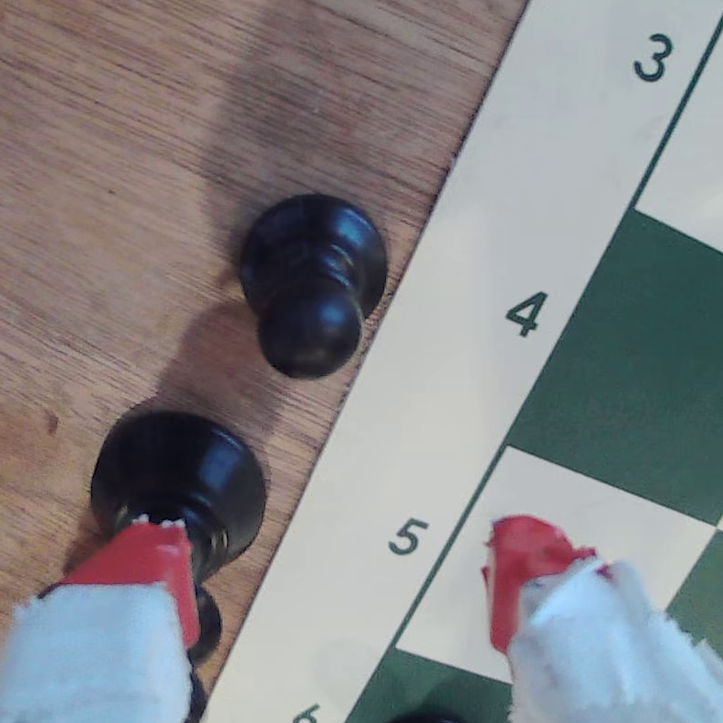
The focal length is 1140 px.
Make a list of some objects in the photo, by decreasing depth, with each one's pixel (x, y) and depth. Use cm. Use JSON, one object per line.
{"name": "black chess pawn", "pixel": [187, 468], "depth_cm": 14.5}
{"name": "black chess piece", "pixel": [313, 267], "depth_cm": 13.4}

